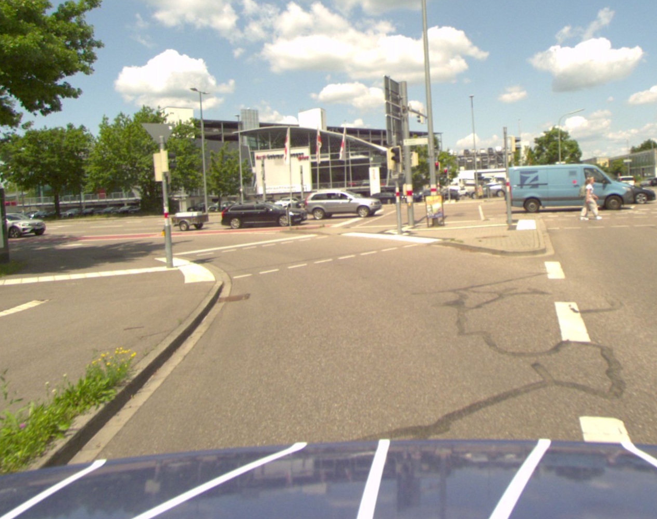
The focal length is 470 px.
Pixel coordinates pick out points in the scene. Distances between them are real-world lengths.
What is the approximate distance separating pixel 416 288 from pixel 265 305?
253 cm

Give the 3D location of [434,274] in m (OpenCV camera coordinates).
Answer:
(2.12, 0.28, 9.17)

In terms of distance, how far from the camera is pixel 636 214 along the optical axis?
768 inches

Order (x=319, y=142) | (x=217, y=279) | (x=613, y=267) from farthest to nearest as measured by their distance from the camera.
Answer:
(x=319, y=142), (x=217, y=279), (x=613, y=267)

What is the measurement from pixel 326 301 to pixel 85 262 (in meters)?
12.0

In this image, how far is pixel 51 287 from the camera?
446 inches

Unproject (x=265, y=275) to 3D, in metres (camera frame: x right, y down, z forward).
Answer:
(-1.41, 0.33, 11.63)

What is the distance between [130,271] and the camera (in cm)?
1389

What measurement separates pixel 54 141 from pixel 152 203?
11849mm

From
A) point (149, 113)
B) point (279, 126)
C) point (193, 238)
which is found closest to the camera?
point (193, 238)

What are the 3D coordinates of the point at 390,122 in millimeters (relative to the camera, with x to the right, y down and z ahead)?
(2663, -5697, 18954)

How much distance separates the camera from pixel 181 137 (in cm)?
5733

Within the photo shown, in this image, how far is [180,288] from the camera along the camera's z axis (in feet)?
34.3

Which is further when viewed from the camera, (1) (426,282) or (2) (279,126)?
(2) (279,126)

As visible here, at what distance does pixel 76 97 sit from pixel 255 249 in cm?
726

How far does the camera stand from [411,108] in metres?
20.0

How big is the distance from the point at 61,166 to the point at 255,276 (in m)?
60.7

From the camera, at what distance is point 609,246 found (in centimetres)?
1060

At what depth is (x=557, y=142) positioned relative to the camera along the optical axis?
51878 millimetres

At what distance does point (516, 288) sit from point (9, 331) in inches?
288

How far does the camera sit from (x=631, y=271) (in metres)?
7.77

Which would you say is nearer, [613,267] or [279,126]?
[613,267]

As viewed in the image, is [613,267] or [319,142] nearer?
[613,267]
